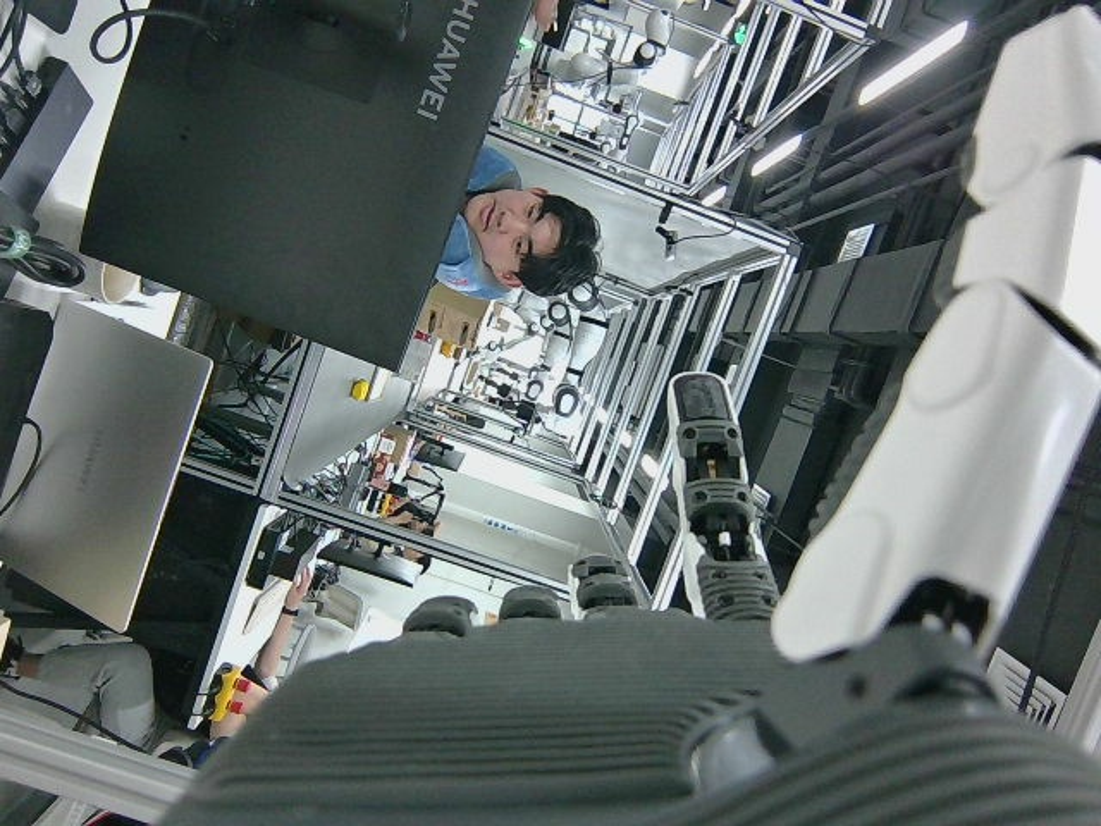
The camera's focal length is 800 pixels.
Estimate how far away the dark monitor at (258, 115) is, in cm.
71.2
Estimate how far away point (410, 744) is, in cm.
7.9
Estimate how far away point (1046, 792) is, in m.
0.066
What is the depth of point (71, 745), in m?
0.536
